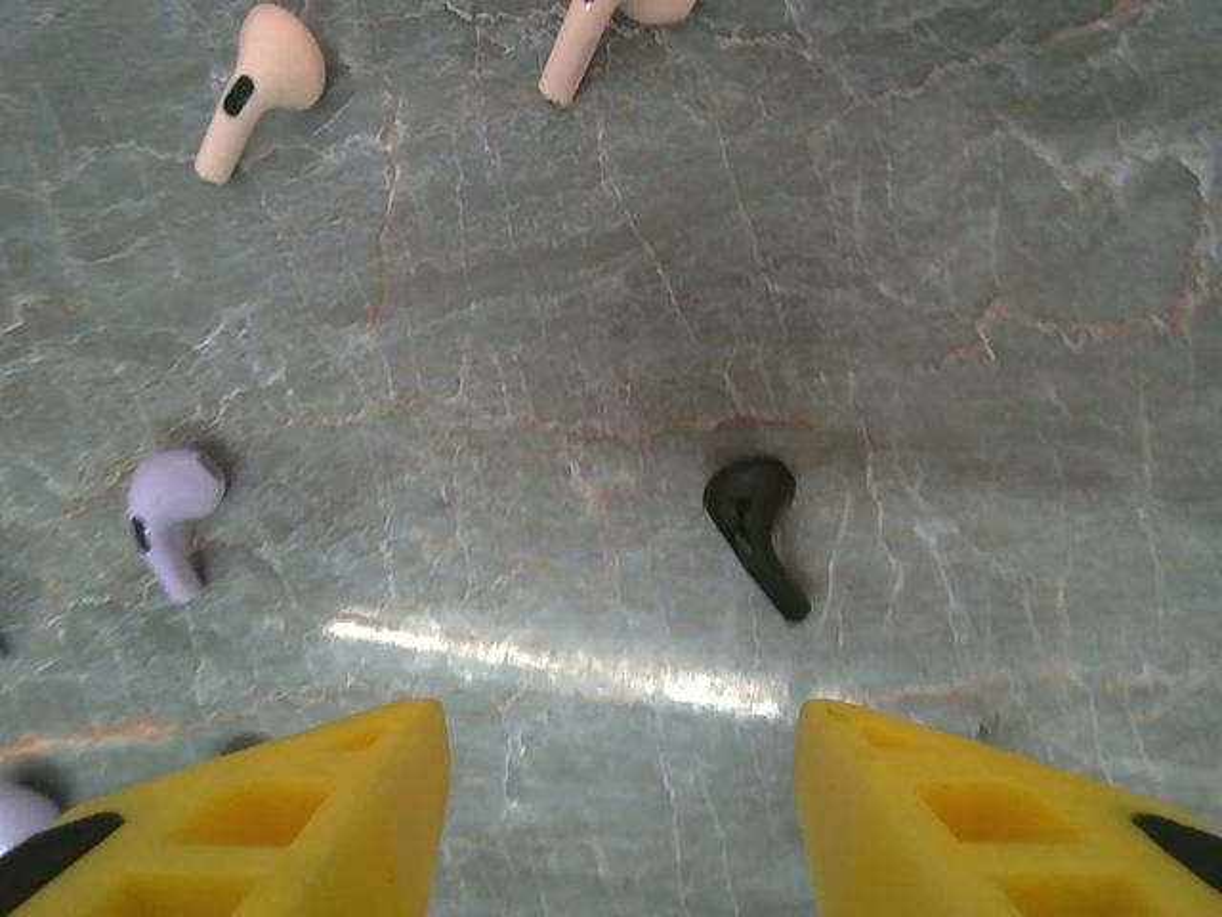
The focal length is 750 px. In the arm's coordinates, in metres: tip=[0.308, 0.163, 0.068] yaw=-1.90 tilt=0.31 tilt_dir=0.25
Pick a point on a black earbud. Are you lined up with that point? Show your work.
Black earbud: at (755, 526)
Going straight down, the gripper lands at: (668, 584)
Error right in the image ≈ 0.016 m
Error up in the image ≈ 0.016 m
Image right, in the arm's axes = (cos(yaw), sin(yaw)) = (cos(-1.90), sin(-1.90)) = (-0.323, -0.946)
Image up, in the arm's axes = (-sin(yaw), cos(yaw)) = (0.946, -0.323)
Move = error right · image right + error up · image up = 0.016 · (-0.323, -0.946) + 0.016 · (0.946, -0.323) = (0.010, -0.020) m
Target = tip + move = (0.308, 0.163) + (0.010, -0.020) = (0.318, 0.143) m
Distance to move = √(0.010² + (-0.020)²) = 0.022 m
Lined up (within 0.02 m)? 0.022 ≥ 0.02, so no
